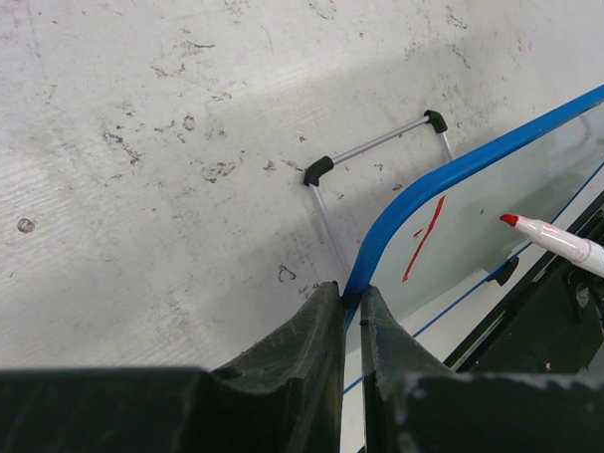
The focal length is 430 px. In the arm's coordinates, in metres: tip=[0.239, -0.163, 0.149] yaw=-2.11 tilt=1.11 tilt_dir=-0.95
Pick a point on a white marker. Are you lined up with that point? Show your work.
White marker: at (601, 261)
Spot straight below the gripper: (213, 284)
Error right in the image ≈ 0.069 m
Error up in the image ≈ 0.012 m
Image right, in the arm's axes = (cos(yaw), sin(yaw)) = (cos(-2.11), sin(-2.11)) = (-0.513, -0.858)
Image up, in the arm's axes = (-sin(yaw), cos(yaw)) = (0.858, -0.513)
Move = error right * image right + error up * image up = 0.069 * (-0.513, -0.858) + 0.012 * (0.858, -0.513) = (-0.025, -0.065) m
Goal = tip + move = (0.239, -0.163) + (-0.025, -0.065) = (0.214, -0.228) m
Distance to move = sqrt((-0.025)^2 + (-0.065)^2) = 0.070 m
Lined up (within 0.02 m)? 0.070 >= 0.02, so no
